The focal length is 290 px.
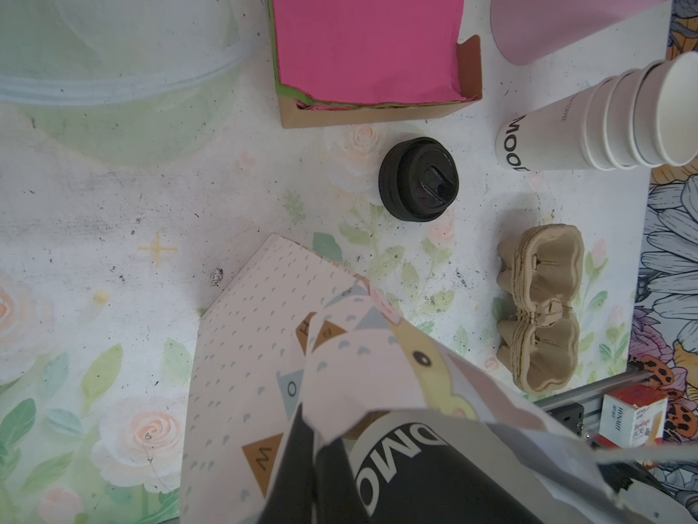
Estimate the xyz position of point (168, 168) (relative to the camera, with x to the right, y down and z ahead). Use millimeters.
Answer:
(-169, -82, 255)

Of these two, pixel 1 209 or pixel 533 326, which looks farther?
pixel 533 326

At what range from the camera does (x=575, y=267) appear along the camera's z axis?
43.7cm

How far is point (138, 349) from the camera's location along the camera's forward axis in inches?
10.38

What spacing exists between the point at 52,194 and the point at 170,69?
144mm

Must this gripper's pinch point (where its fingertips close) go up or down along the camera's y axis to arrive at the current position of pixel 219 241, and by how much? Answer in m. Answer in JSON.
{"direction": "up", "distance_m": 0.068}

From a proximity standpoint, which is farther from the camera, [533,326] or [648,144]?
[533,326]

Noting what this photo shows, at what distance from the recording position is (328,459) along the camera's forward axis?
0.071 metres

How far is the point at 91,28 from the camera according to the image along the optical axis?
217 millimetres

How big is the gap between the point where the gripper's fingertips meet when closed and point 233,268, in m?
0.228

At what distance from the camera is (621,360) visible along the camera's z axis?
0.639m

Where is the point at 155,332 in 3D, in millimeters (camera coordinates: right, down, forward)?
(-189, 64, 268)

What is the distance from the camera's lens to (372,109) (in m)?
0.283

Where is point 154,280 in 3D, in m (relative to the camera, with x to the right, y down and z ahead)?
(-0.186, 0.016, 0.262)

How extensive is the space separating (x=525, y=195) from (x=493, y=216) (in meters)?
0.065

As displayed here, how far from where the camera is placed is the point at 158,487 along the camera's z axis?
0.289 meters

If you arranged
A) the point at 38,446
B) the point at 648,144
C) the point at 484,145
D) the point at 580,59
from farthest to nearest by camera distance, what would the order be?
the point at 580,59 → the point at 484,145 → the point at 648,144 → the point at 38,446

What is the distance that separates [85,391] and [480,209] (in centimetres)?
49.3

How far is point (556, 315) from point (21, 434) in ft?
2.004

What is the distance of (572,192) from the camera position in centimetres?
50.3

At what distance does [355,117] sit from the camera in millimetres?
297

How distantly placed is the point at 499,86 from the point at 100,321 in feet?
1.740

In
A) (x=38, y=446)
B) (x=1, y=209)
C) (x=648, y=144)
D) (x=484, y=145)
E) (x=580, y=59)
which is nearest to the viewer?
(x=1, y=209)

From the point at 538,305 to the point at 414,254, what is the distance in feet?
0.609

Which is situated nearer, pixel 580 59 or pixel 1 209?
pixel 1 209

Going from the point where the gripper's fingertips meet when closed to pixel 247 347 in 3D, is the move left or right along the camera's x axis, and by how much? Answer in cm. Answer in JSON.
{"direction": "left", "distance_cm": 5.3}

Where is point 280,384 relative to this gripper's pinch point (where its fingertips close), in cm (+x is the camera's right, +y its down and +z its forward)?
(-2.0, 0.3, 3.2)
